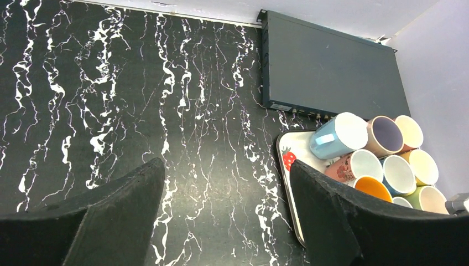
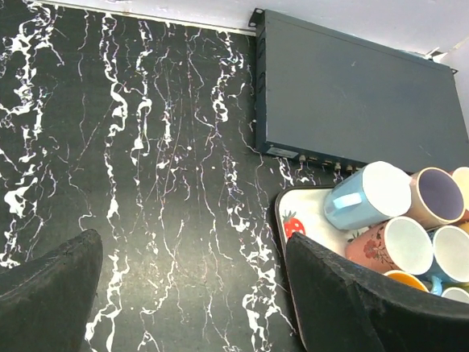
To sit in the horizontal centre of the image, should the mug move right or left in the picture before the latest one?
left
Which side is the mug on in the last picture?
right
